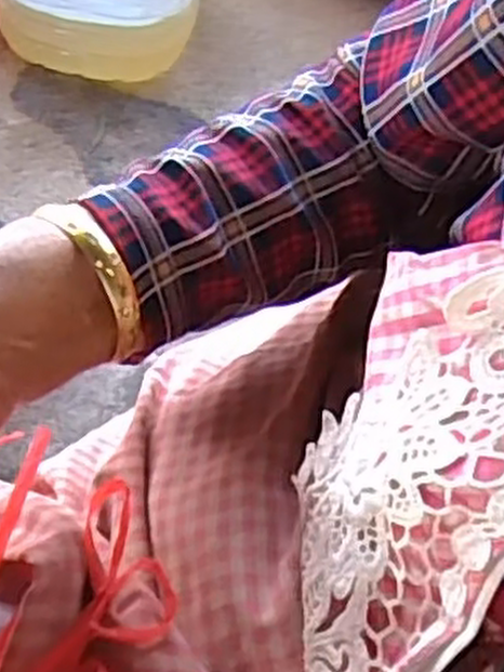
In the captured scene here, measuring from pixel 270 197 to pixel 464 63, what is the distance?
0.283ft

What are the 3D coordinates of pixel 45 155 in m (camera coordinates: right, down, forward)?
(-0.234, -0.204, 0.946)

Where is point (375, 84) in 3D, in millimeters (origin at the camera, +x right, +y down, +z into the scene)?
(50, -101, 342)

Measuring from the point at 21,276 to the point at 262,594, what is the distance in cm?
14.0

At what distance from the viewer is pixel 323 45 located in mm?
1111

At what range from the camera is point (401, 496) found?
26.4 cm

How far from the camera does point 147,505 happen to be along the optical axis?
1.164ft

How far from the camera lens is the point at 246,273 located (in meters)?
0.336

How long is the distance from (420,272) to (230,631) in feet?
0.456

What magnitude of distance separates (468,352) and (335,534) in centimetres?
7.5

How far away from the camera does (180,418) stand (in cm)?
39.4

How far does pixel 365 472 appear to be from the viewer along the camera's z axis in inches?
11.06

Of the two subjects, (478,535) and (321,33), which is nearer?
(478,535)

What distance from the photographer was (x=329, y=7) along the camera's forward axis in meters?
1.145

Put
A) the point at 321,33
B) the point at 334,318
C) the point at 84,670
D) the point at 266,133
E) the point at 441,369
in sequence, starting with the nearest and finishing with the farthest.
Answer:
the point at 441,369 < the point at 84,670 < the point at 266,133 < the point at 334,318 < the point at 321,33

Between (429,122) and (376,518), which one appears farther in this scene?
(429,122)

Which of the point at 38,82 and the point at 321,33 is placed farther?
the point at 321,33

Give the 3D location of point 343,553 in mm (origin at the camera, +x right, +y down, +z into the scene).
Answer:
(27, 66, 290)

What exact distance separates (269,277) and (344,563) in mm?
112

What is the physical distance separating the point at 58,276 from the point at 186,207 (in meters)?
0.061

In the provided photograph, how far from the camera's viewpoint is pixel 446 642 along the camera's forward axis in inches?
10.19

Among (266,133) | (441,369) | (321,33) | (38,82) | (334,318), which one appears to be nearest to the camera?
(441,369)

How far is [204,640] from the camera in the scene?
32.1cm
